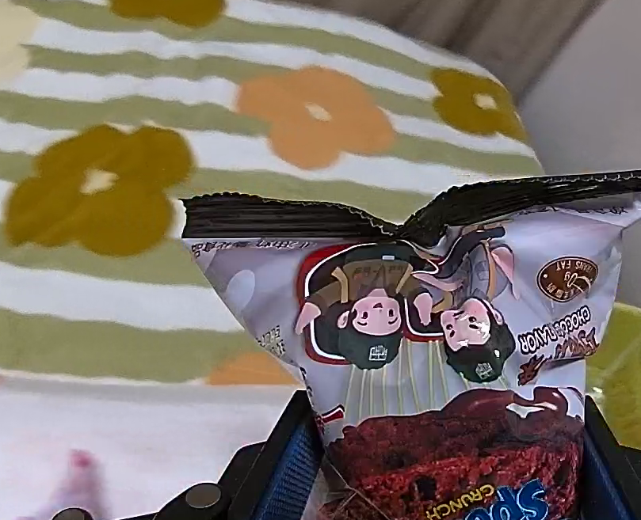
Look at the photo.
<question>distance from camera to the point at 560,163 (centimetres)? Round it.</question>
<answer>about 97 cm</answer>
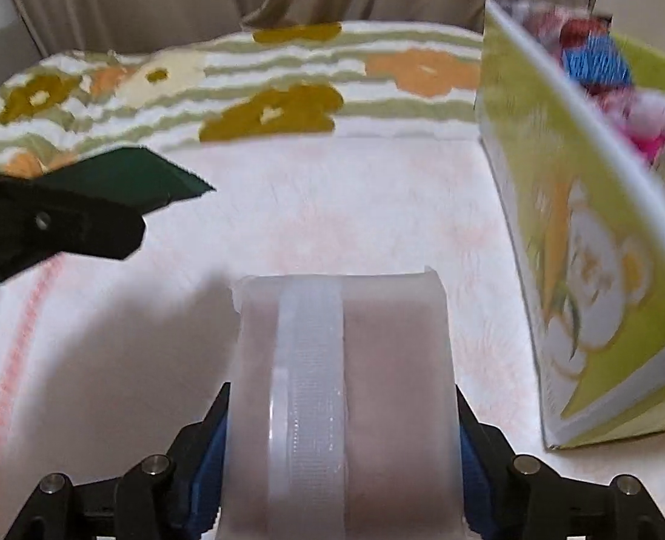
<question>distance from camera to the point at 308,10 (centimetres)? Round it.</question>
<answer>about 91 cm</answer>
